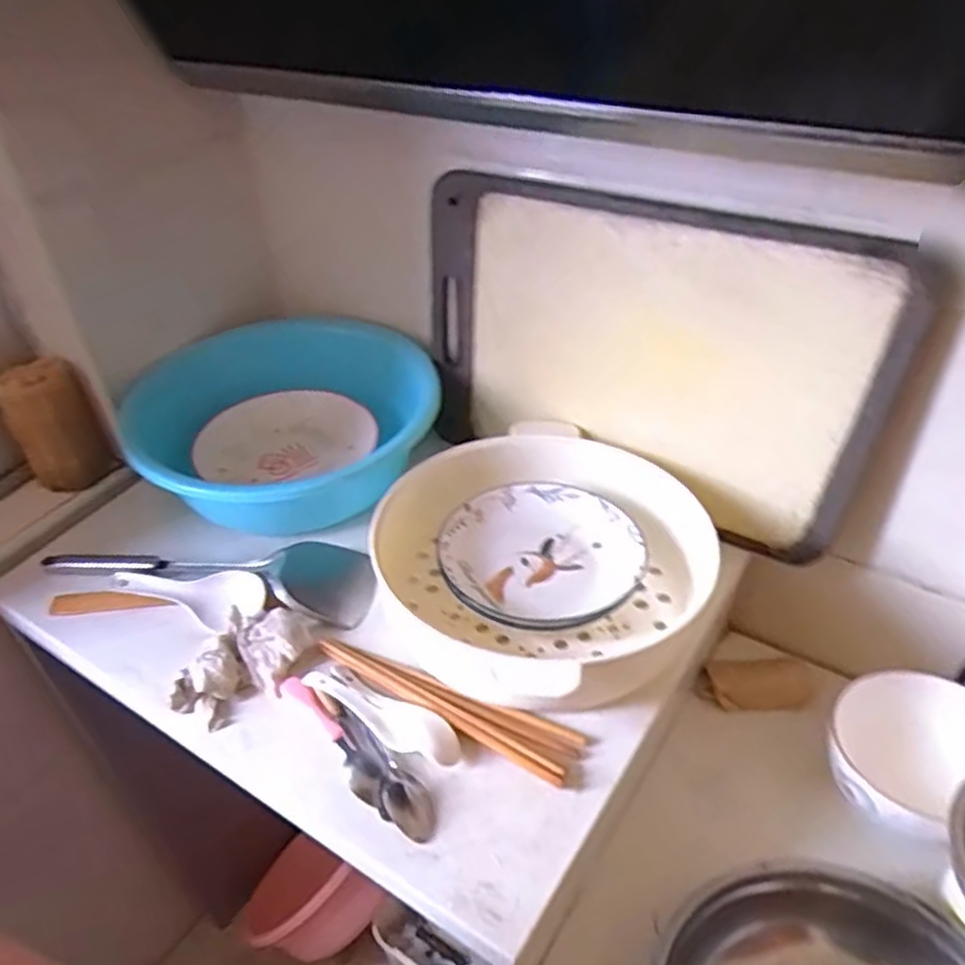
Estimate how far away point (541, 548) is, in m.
0.662
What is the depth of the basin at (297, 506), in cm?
80.6
